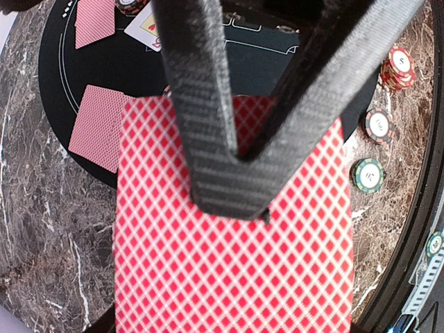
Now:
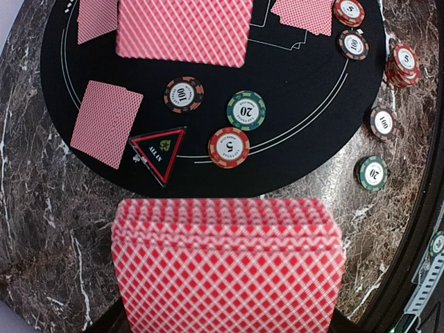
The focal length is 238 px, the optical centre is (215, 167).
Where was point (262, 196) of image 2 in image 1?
hidden
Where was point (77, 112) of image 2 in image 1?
[75, 116]
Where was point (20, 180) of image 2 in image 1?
[19, 184]
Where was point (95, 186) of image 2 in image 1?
[93, 190]
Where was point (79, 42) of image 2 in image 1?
[77, 47]
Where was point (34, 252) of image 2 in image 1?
[33, 255]
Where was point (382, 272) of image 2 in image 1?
[379, 273]
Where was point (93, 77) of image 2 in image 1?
[91, 81]
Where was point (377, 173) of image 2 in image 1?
[372, 175]
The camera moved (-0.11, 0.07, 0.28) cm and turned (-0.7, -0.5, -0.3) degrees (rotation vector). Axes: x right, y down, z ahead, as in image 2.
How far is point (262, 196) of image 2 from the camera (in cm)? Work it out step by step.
In image 1: hidden, so can't triangulate
Depth by eye ~ 25.0 cm
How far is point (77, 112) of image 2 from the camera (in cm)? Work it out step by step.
In image 1: (75, 116)
Lens distortion: too large to triangulate
Depth by eye ~ 26.3 cm
